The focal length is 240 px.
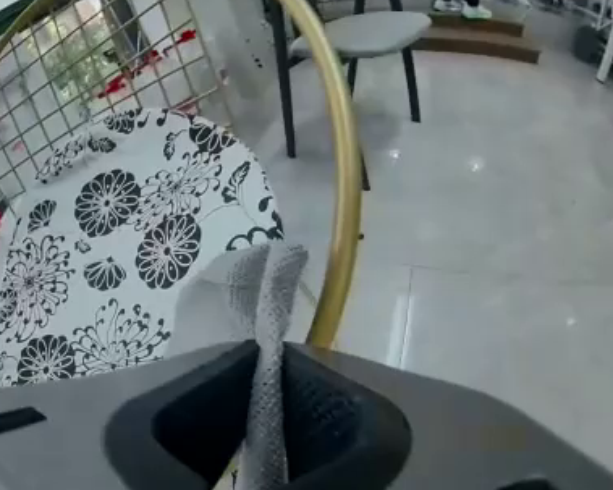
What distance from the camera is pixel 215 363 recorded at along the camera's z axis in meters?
0.082

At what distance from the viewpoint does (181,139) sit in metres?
0.224

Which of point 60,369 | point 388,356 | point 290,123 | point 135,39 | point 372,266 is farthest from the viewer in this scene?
point 135,39

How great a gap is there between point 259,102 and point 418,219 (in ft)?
3.673

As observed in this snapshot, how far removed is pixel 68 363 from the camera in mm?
172

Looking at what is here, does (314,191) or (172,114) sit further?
(314,191)

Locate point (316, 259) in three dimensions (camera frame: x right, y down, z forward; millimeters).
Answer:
(29, 44, 738)

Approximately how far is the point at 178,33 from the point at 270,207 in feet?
5.284

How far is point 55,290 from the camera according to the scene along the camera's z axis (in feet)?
0.676

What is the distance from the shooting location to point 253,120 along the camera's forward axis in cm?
119.1

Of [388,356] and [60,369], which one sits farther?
[388,356]

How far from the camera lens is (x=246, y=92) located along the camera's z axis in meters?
1.302

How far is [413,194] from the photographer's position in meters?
0.779

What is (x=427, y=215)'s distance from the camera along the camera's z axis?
28.83 inches

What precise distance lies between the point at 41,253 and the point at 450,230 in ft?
3.015

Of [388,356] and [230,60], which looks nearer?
[388,356]

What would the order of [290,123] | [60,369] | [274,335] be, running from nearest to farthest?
[274,335] < [60,369] < [290,123]

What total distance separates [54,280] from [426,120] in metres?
1.272

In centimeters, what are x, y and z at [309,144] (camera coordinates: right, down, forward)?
(2.1, -42.7, 99.6)

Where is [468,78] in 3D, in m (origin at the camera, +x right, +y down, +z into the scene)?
(0.952, -0.907, 1.109)

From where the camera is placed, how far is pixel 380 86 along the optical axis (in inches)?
45.03

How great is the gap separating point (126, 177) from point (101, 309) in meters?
0.155

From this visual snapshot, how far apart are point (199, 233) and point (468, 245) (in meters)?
0.730
